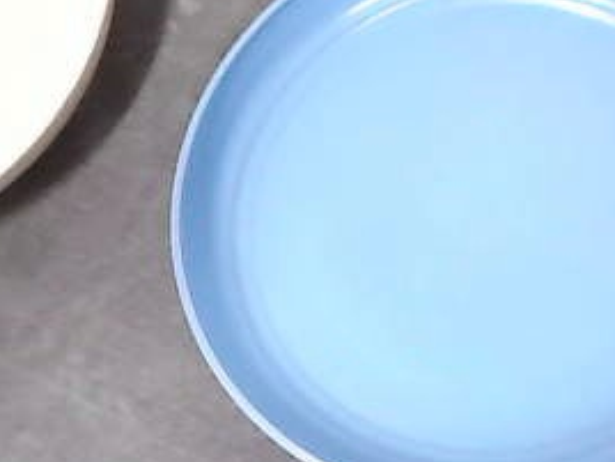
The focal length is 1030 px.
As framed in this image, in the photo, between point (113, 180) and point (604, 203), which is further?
point (113, 180)

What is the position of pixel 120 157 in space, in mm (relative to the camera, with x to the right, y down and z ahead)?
(-71, -28, 389)

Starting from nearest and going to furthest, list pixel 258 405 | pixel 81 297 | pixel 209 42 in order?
pixel 258 405 < pixel 81 297 < pixel 209 42

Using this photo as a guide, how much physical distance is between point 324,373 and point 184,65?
5.39 inches

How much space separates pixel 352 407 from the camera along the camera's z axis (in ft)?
1.071

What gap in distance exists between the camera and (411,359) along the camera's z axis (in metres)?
0.330

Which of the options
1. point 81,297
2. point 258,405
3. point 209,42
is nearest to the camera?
point 258,405

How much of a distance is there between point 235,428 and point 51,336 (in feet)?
0.259

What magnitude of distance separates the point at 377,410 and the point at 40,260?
0.465 feet

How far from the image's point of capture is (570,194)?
337 mm

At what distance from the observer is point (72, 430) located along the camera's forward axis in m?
0.353

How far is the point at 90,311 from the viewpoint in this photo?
36.9 centimetres

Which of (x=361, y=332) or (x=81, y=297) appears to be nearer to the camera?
(x=361, y=332)

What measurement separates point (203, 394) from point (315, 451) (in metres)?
0.053

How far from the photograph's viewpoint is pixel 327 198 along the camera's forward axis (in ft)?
1.166

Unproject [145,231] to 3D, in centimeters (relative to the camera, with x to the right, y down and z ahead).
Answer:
(-5.9, 0.0, 37.5)

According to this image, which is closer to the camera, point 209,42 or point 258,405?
point 258,405

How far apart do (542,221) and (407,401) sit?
0.238 ft

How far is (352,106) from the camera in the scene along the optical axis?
0.365m

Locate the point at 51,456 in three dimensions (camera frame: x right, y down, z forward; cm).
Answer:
(-8.9, 7.8, 35.2)

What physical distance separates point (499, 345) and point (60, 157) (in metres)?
0.182

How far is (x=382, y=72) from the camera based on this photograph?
36.7cm

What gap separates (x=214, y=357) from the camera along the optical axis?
0.328 metres
